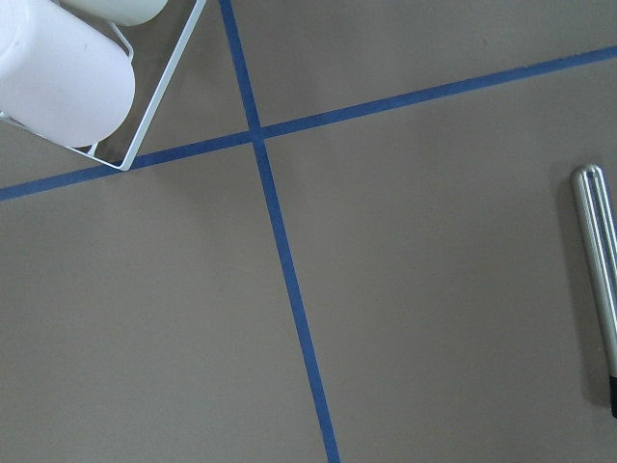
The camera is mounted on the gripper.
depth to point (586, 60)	37.7cm
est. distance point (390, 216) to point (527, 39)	18.9cm
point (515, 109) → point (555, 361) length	21.4cm
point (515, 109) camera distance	37.5cm
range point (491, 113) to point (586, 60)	9.4cm
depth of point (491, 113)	37.5cm
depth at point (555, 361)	37.5cm
